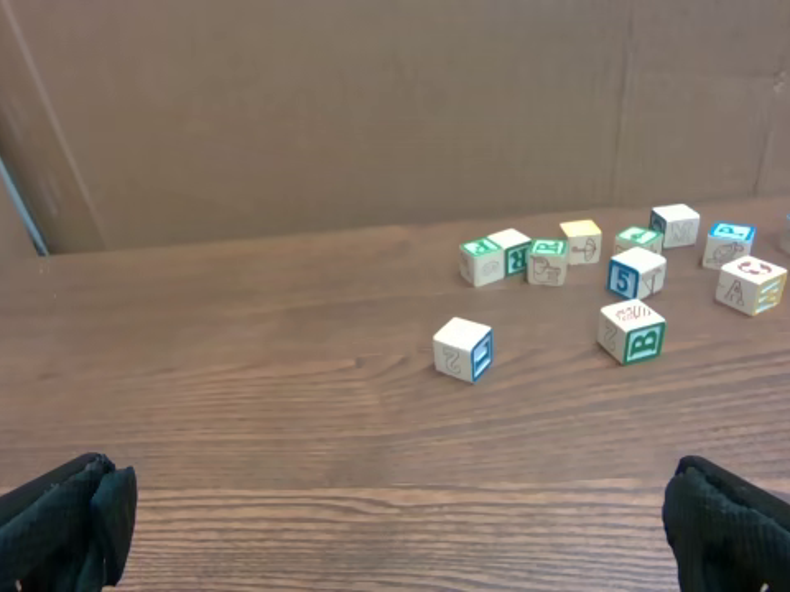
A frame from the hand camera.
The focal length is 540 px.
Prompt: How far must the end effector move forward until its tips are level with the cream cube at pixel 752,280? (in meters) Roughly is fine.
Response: about 0.28 m

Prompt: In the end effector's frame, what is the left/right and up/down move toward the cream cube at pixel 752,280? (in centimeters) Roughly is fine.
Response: 27 cm right; 9 cm down

